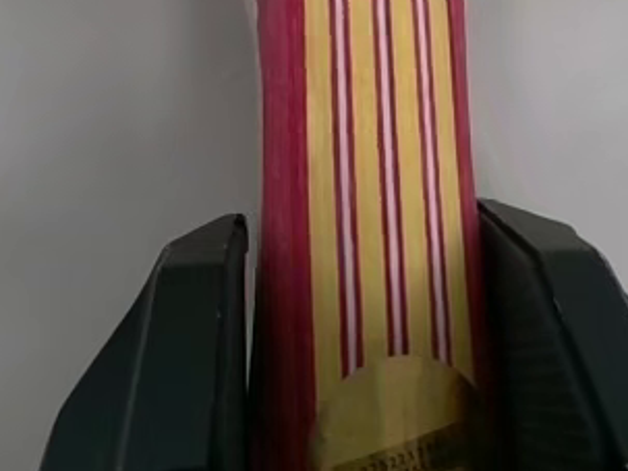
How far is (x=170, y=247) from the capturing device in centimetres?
8.3

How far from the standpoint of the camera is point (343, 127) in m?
0.086

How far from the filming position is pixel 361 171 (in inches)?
3.35

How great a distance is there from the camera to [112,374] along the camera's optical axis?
66 millimetres

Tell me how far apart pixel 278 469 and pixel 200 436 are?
1.8 centimetres

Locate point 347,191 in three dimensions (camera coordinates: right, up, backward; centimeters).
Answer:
(0.3, 0.5, -8.4)

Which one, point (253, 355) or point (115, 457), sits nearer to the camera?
point (115, 457)

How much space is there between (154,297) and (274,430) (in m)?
0.018

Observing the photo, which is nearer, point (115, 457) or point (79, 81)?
point (115, 457)

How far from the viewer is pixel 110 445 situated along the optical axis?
0.205 feet

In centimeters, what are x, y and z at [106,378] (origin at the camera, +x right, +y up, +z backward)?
(-1.7, -1.1, -6.6)

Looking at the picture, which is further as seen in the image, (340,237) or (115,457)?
(340,237)

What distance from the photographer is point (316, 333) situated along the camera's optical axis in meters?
0.080

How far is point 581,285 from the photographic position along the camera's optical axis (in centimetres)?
7.2

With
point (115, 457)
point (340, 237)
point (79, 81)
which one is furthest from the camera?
point (79, 81)

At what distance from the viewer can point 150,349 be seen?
6.7 cm

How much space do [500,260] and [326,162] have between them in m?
0.020

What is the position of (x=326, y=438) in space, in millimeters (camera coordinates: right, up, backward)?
(1, -19, -77)

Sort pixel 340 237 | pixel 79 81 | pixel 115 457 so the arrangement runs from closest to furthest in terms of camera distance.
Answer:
pixel 115 457 → pixel 340 237 → pixel 79 81

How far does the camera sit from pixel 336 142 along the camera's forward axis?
0.085 metres

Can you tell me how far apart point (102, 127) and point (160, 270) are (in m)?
0.050
